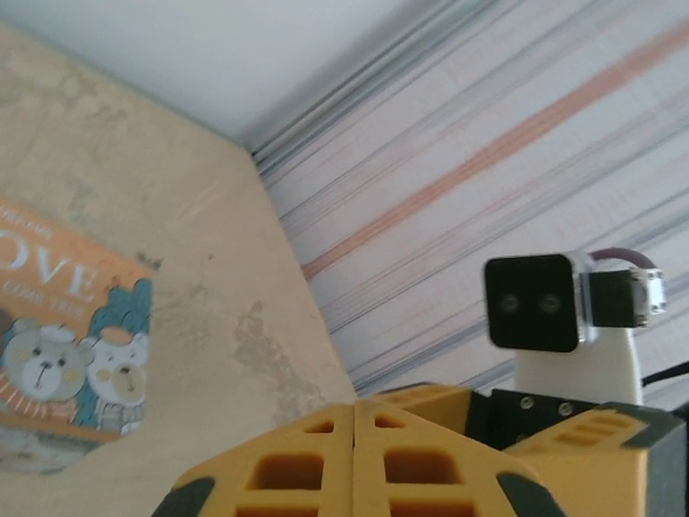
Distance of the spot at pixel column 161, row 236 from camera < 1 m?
yes
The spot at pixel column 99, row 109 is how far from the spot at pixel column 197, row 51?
around 0.225 m
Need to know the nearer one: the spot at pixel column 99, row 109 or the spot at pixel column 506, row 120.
the spot at pixel column 99, row 109
